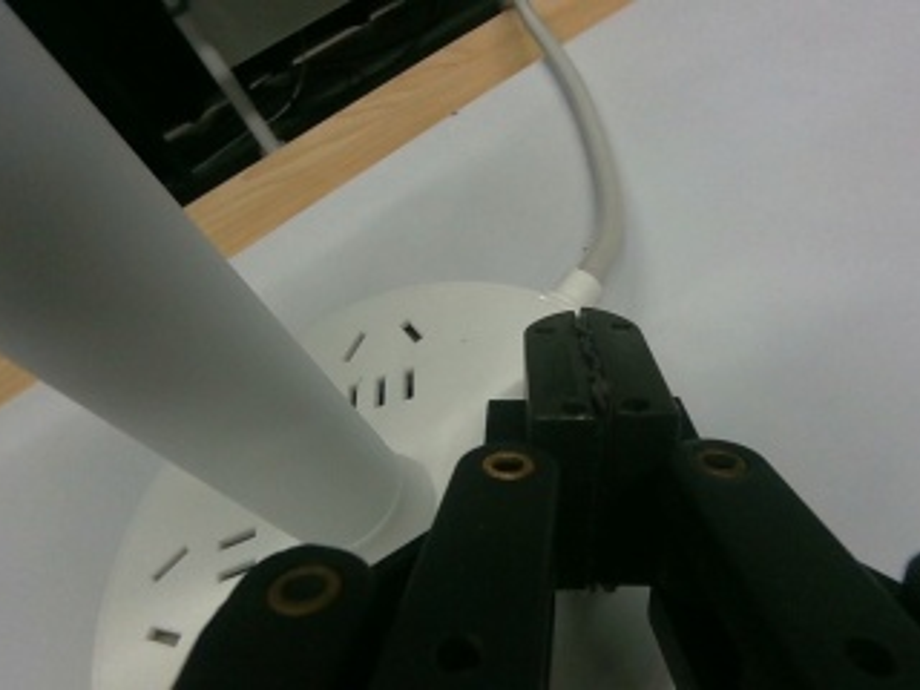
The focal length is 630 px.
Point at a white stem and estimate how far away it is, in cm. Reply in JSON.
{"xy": [96, 271], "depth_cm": 5.7}
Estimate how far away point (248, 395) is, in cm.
7.5
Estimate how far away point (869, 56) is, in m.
0.20
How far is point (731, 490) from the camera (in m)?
0.07
